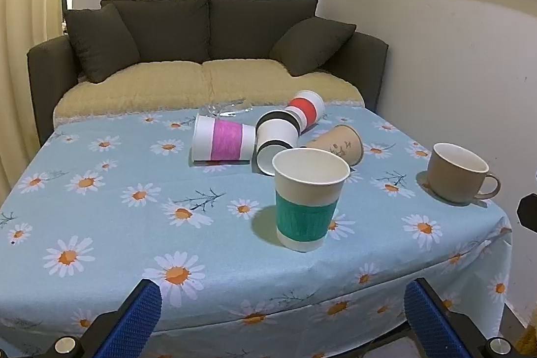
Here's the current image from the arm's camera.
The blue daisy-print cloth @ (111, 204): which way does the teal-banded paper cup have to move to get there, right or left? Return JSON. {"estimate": "left"}
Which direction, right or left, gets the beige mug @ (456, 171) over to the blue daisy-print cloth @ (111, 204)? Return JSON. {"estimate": "left"}
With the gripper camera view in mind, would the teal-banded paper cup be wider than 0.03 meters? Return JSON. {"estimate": true}
